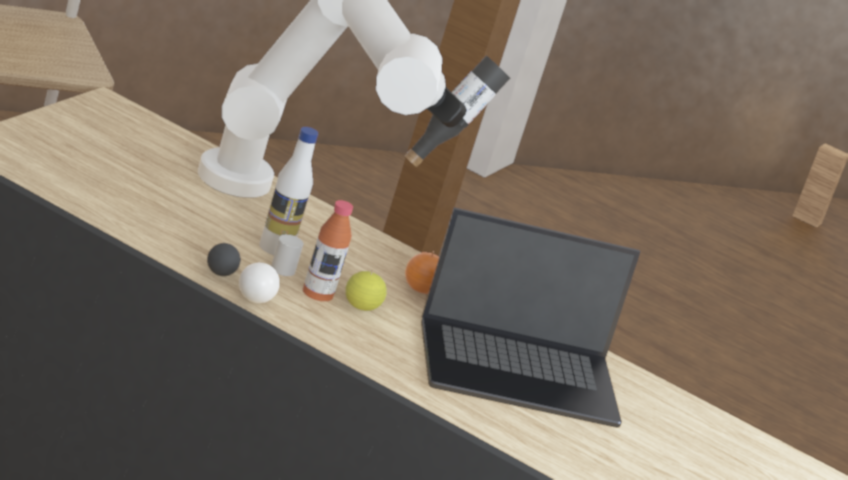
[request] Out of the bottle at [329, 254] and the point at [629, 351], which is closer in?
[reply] The bottle at [329, 254].
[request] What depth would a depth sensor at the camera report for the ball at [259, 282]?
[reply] 3.89m.
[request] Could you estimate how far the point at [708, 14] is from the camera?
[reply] 7.15m.
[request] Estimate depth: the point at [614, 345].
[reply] 6.29m.
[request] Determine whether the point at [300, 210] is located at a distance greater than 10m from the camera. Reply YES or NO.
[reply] NO.
